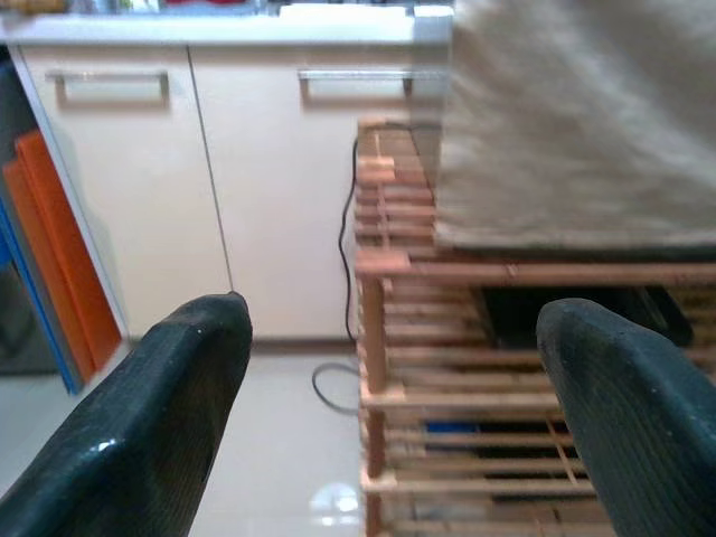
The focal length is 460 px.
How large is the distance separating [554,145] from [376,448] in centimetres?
42.9

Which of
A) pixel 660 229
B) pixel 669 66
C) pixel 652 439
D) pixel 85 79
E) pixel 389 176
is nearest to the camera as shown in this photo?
pixel 652 439

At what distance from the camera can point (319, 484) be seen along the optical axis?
2.820 ft

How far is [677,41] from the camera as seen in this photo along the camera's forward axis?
0.297 meters

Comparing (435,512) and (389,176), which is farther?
(435,512)

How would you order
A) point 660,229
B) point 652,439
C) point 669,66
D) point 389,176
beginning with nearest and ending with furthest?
point 652,439 → point 669,66 → point 660,229 → point 389,176

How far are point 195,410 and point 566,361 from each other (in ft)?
0.227

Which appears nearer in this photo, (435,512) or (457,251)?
(457,251)

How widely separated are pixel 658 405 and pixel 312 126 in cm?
80.2

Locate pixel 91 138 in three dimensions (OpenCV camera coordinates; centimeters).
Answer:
(-49.8, -24.3, 83.2)

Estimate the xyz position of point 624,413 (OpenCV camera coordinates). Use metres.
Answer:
(0.041, 0.022, 0.070)

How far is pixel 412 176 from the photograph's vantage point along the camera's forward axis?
594 mm

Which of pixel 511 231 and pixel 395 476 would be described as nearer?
pixel 511 231

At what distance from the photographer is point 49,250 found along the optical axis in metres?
0.925

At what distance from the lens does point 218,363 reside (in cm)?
8.1

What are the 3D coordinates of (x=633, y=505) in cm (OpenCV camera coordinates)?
(4.2, 3.6, 6.8)

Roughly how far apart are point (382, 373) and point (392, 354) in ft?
0.277

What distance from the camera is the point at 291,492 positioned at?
84.9 cm

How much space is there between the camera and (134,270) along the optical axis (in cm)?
98.0

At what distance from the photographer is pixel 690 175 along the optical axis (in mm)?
346

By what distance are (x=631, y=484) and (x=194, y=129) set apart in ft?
2.858

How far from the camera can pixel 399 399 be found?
513 millimetres

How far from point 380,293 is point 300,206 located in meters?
0.504
